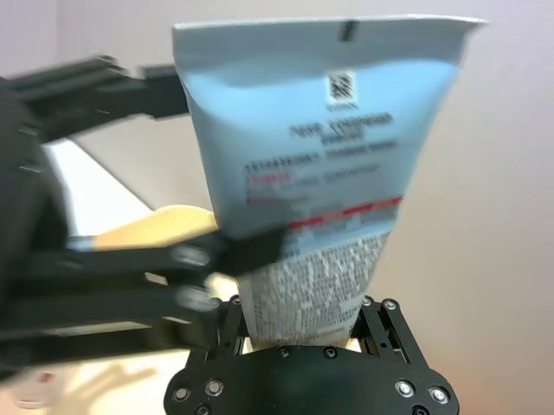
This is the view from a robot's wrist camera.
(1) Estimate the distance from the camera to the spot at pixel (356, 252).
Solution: around 11.4 cm
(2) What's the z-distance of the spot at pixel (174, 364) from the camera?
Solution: around 36.2 cm
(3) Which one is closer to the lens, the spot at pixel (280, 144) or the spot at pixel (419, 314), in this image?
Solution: the spot at pixel (280, 144)
